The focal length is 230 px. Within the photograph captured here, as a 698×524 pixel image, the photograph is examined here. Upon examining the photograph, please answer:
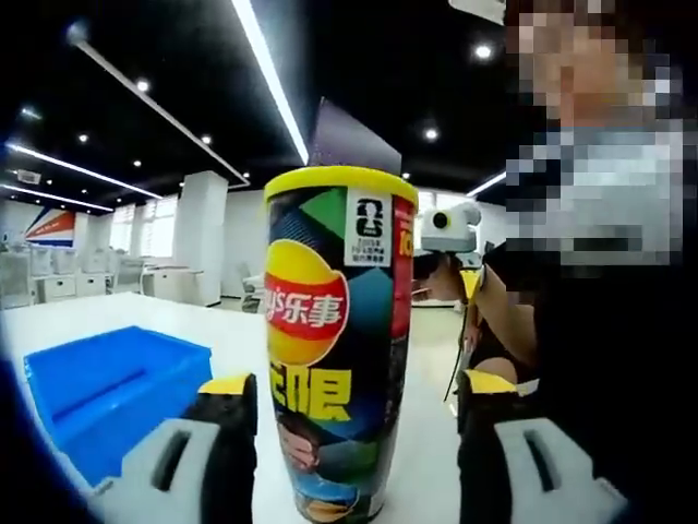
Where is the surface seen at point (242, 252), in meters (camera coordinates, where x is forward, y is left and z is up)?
(4.504, 2.447, 0.293)

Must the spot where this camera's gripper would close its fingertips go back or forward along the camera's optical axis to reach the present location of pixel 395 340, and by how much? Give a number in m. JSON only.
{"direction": "back", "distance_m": 0.044}

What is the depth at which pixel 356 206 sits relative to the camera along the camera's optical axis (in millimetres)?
71

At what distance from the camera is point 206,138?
8.522ft

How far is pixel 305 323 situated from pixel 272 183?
0.172 feet

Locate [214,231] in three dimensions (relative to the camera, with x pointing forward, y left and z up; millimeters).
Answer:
(3859, 2796, 674)

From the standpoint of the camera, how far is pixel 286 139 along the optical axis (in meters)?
3.21

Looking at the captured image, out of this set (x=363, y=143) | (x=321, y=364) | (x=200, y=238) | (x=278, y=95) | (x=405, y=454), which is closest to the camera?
(x=321, y=364)

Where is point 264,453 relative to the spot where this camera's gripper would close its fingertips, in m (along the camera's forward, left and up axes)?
(0.023, 0.083, -0.123)

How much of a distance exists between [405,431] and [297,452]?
17.8 cm

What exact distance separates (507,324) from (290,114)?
278.8 centimetres

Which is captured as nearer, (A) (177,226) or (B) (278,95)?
(B) (278,95)

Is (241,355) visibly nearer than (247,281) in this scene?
Yes

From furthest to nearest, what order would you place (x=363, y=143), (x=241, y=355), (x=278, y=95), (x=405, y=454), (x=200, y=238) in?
(x=200, y=238), (x=278, y=95), (x=363, y=143), (x=241, y=355), (x=405, y=454)

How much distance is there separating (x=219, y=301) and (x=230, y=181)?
8.763ft

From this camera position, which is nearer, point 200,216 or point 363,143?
point 363,143

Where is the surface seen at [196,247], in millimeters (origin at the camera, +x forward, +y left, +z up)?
(3506, 2963, 354)

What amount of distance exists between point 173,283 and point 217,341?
9.454 feet

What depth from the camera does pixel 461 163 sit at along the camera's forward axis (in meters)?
3.46

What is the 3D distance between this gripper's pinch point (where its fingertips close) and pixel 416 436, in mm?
161

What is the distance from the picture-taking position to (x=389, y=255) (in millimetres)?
76

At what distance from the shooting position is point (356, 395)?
0.238 ft

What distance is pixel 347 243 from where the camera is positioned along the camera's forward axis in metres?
0.07

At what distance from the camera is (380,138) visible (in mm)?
1033

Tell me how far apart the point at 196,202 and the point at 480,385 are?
4.87 metres

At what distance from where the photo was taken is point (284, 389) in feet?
0.25

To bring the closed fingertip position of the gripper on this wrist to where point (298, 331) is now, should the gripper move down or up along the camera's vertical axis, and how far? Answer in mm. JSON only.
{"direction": "up", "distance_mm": 29}
